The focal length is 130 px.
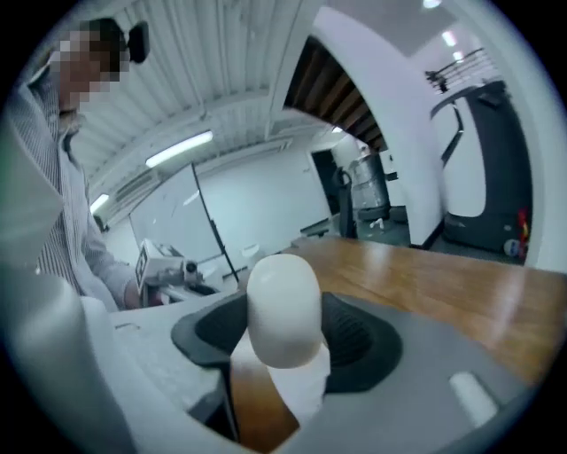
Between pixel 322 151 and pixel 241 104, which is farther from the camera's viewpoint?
pixel 322 151

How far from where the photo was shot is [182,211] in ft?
3.556

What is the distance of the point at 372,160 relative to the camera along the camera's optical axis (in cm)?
168.0

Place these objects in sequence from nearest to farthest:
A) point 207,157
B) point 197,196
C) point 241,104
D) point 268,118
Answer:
point 197,196, point 241,104, point 268,118, point 207,157

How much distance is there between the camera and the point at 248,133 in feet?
8.500

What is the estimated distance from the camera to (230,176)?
3079 mm

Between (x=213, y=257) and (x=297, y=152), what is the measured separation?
333.5cm

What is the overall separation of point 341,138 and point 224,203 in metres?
3.817

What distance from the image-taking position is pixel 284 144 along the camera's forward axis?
3022mm

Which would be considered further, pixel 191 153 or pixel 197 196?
pixel 191 153

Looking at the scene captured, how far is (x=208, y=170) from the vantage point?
115.55 inches

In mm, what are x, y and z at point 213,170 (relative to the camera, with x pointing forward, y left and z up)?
(2976, 1725, 1390)

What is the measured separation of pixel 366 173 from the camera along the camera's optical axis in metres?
1.826

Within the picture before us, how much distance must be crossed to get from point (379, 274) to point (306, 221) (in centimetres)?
315.6

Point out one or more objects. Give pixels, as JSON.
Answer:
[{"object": "white soap dish", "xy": [303, 391]}]

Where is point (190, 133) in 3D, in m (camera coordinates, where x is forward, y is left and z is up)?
(1.820, 1.647, 1.660)

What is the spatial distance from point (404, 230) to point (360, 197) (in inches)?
42.75

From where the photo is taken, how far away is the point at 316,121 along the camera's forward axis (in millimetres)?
2592
